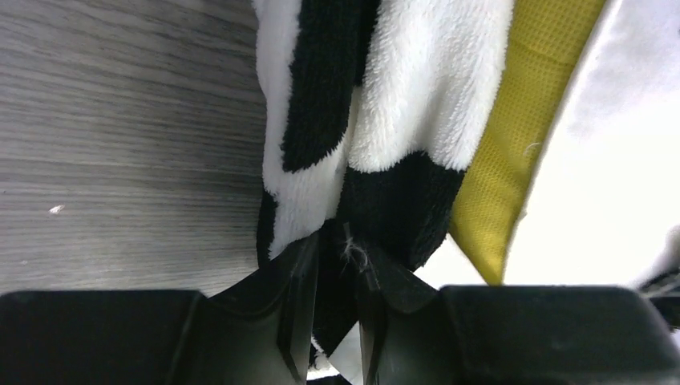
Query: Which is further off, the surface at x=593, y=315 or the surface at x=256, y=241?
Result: the surface at x=256, y=241
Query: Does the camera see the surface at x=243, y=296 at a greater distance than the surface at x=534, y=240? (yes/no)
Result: no
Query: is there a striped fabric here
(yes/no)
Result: yes
